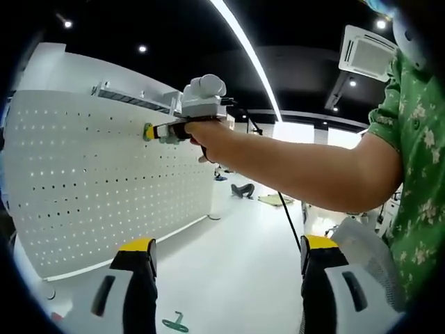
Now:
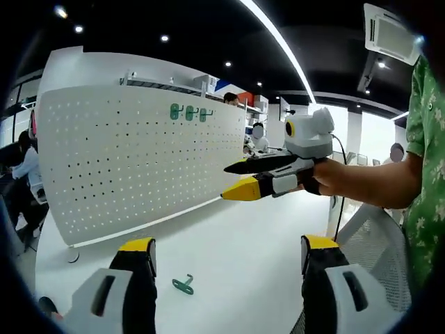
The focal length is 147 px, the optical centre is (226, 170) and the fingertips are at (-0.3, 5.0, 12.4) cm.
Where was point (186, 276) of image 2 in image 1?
[175, 314]
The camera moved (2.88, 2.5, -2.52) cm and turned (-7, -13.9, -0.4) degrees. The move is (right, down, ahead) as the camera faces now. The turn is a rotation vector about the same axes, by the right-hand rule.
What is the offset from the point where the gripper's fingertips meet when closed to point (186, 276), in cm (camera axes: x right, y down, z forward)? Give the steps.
Same point in image 1: (175, 314)
Lens distortion: too large to triangulate
Depth ≈ 22.7 cm
Right of the camera ≈ -7.9 cm
Down from the camera ≈ 20.9 cm
From the fingertips = (right, down, depth) - fingertips = (-7.9, 20.9, 22.7) - (-0.3, 5.0, 12.4) = (-7.6, 15.9, 10.3) cm
Between the fingers? no
